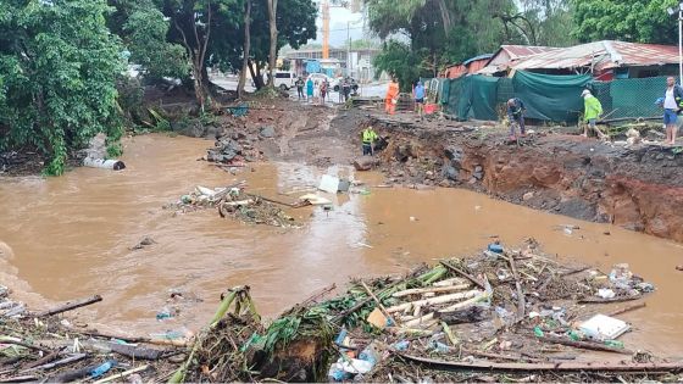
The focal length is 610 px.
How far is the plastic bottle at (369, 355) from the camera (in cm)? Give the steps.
Endpoints: (374, 343), (365, 361)
True size ≈ 20.2 cm
Size in pixels = √((374 - 365)² + (361 - 343)²) = 20 px
Depth = focal length · true size / size in pixels = 610 · 20.2 / 20 = 616.1 cm
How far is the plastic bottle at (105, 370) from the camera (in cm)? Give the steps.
Endpoints: (90, 376), (116, 360)
True size ≈ 29.3 cm
Size in pixels = √((116 - 90)² + (376 - 360)²) = 31 px
Depth = focal length · true size / size in pixels = 610 · 29.3 / 31 = 576.5 cm
